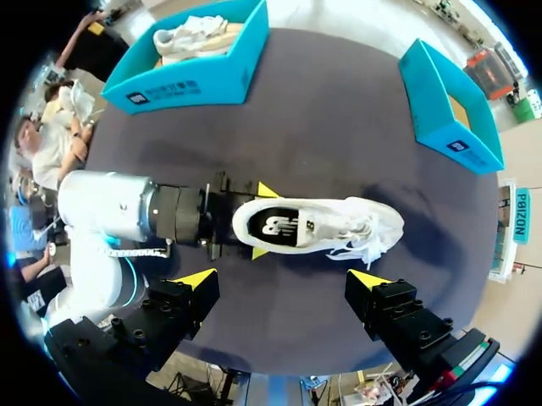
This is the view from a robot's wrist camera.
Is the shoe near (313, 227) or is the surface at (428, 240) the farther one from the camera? The surface at (428, 240).
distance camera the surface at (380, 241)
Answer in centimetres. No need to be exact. 25 centimeters.
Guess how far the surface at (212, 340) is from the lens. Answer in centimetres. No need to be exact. 31 centimeters.
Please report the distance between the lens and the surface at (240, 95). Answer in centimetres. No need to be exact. 29 centimeters.
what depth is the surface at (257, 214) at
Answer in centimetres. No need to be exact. 27 centimeters.
